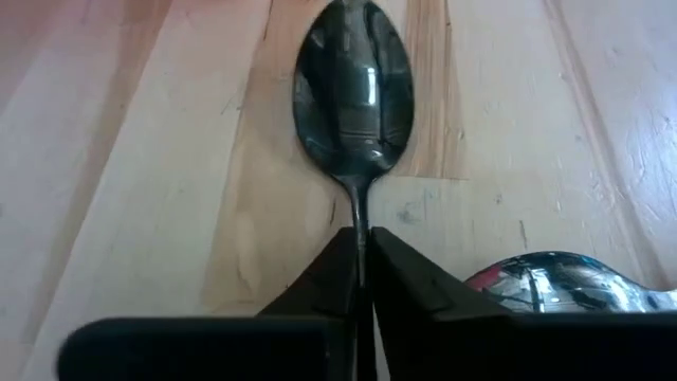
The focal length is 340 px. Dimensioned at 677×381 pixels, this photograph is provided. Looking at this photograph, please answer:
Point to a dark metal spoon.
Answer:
[351, 95]

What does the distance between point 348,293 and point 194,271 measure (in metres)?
0.052

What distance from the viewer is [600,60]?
137 millimetres

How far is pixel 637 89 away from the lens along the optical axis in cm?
13.2

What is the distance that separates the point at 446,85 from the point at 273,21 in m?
0.073

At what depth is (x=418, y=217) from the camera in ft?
0.347

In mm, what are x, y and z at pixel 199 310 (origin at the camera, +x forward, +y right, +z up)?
(93, -37, -33)

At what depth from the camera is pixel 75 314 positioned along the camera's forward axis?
0.091 metres

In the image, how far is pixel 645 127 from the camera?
12.4cm

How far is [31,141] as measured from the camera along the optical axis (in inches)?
4.37

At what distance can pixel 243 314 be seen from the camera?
0.303 ft

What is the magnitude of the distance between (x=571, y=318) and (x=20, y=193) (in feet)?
0.457

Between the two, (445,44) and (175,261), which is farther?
(445,44)

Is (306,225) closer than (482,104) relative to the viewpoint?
Yes

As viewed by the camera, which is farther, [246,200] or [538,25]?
[538,25]

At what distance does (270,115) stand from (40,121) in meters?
0.076

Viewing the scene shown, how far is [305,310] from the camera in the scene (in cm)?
6.0

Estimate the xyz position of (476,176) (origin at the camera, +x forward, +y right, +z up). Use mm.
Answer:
(113, 46, 4)
